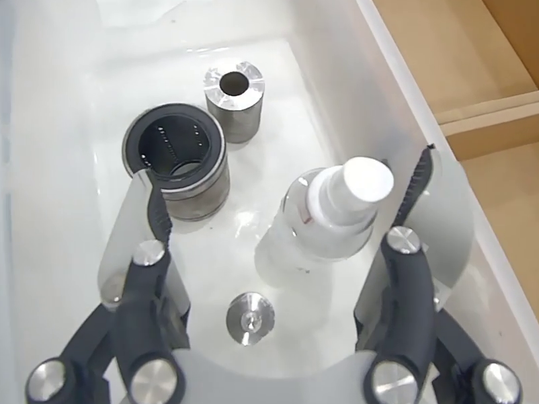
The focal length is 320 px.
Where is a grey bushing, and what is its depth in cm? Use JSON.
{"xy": [234, 101], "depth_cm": 19.7}
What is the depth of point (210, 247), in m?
0.213
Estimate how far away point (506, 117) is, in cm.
19.6
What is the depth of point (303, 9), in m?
0.245
